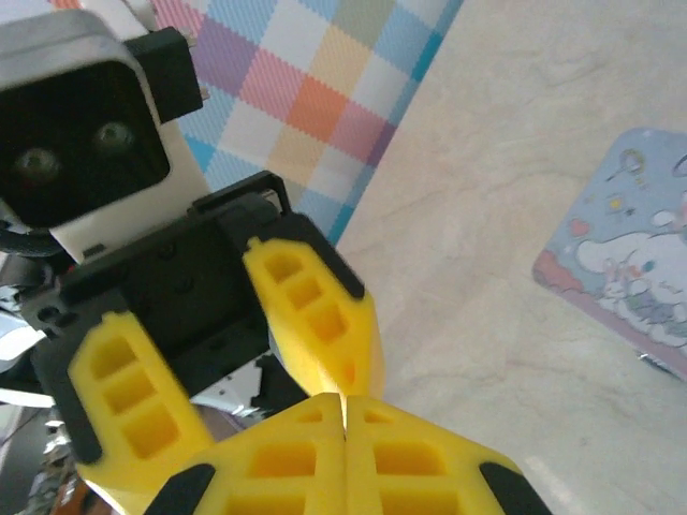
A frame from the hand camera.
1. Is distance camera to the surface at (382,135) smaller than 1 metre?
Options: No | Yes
Yes
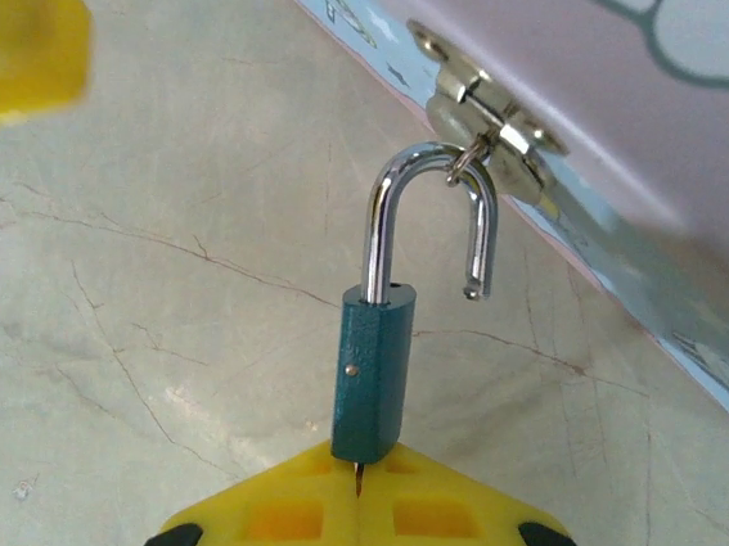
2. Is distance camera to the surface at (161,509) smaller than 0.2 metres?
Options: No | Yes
Yes
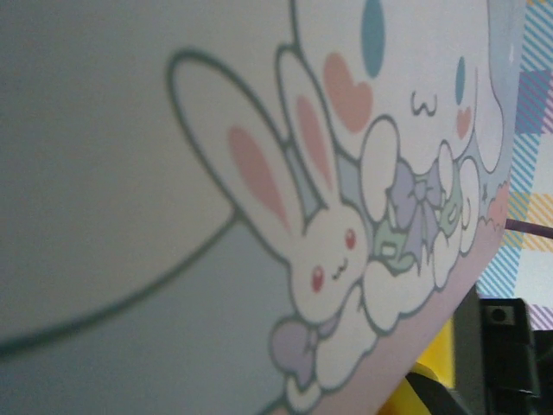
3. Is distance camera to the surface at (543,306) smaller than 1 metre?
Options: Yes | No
Yes
